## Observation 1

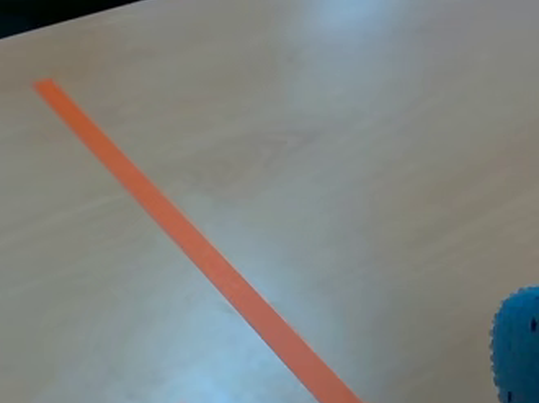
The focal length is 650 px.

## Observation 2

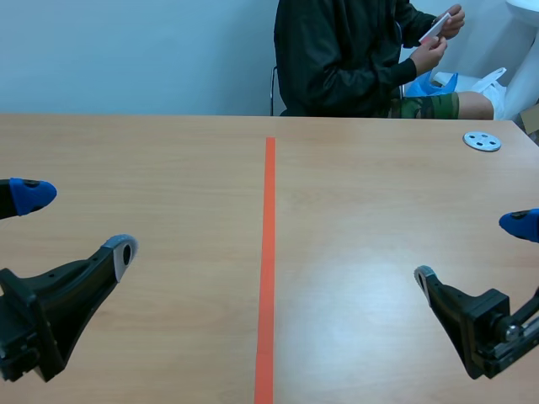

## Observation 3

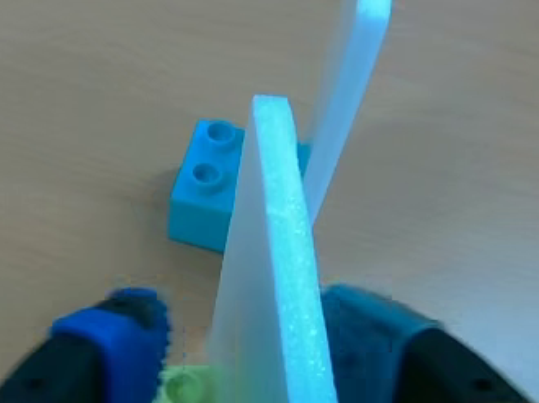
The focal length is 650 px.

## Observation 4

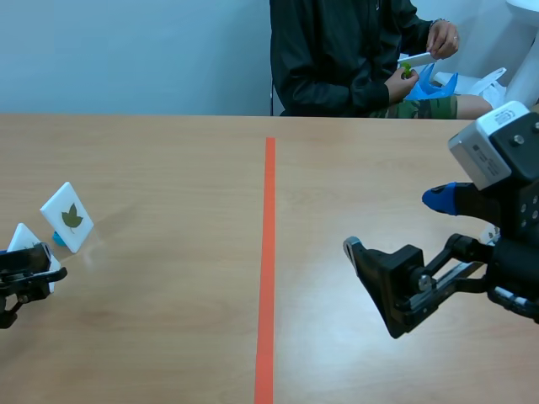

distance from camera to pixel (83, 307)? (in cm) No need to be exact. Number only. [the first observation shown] 37
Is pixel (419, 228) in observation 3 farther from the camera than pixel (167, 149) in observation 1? nope
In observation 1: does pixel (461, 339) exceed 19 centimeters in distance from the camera yep
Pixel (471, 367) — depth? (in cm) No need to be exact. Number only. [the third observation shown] 11
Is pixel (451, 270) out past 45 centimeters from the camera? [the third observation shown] nope
